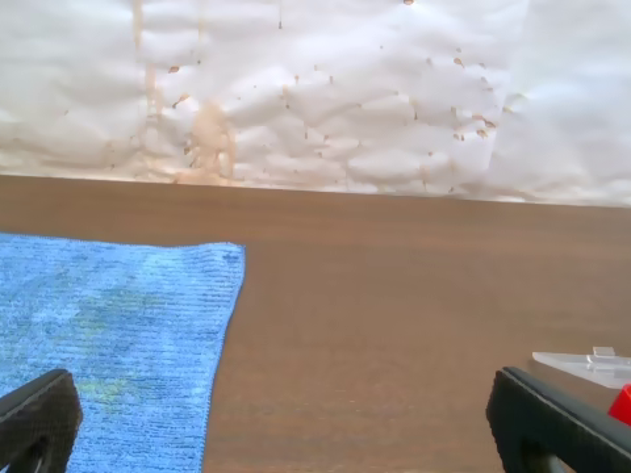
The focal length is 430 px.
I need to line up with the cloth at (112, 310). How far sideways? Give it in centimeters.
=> 15.6 centimeters left, roughly.
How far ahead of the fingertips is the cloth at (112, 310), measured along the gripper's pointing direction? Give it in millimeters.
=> The cloth at (112, 310) is 223 millimeters ahead.
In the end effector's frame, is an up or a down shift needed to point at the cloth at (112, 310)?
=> It's down.
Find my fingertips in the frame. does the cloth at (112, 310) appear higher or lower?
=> The cloth at (112, 310) is higher in the frame.
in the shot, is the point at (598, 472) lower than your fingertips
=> Yes.
